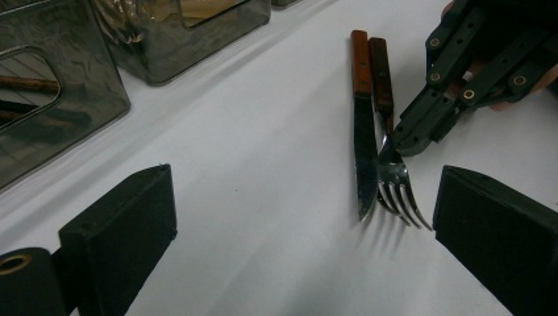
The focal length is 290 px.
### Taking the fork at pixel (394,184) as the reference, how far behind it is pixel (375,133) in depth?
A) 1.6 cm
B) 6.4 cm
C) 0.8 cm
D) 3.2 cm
D

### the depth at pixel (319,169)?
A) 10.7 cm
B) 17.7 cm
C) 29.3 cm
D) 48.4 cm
B

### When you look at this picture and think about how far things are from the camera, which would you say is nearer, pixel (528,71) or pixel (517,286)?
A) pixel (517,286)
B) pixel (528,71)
A

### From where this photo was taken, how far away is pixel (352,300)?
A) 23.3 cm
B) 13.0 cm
B

